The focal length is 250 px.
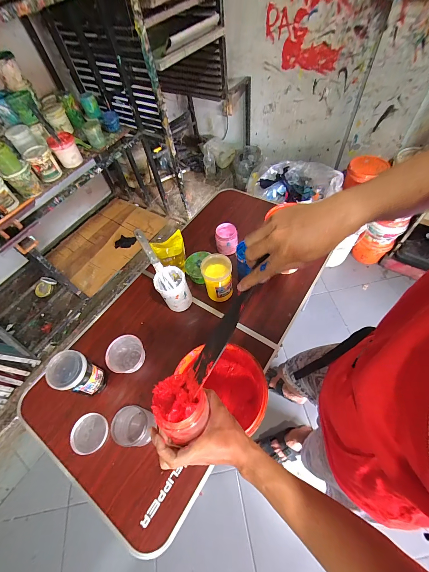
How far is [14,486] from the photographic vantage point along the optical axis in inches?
49.82

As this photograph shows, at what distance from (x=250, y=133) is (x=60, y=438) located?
2.182 m

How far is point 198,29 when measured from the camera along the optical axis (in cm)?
110.5

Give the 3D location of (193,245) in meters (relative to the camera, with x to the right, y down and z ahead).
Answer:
(-0.085, -0.164, 0.996)

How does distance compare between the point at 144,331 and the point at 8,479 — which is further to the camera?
the point at 8,479

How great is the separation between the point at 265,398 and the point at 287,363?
0.319 metres

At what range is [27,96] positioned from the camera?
1215 mm

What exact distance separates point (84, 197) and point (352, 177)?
1.970m

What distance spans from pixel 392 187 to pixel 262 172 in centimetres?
155.3

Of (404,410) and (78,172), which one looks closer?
(404,410)

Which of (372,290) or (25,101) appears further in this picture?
(372,290)

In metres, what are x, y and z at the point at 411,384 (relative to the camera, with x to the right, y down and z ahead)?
(0.237, 0.119, 0.299)

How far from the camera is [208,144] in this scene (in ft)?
6.608

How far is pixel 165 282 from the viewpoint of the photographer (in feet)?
2.684

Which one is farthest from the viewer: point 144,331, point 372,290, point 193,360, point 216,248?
point 372,290

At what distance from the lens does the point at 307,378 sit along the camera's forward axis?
71.5 centimetres

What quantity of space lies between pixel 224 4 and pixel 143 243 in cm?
123.6

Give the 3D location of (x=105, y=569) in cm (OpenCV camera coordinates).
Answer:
(-45.6, 118.5, 104.0)

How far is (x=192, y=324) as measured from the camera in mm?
850

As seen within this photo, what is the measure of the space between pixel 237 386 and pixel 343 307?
1.184 m

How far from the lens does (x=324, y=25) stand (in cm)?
122.3

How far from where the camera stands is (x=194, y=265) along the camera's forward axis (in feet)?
3.013

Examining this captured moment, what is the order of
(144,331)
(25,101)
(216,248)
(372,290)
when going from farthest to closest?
(372,290), (25,101), (216,248), (144,331)
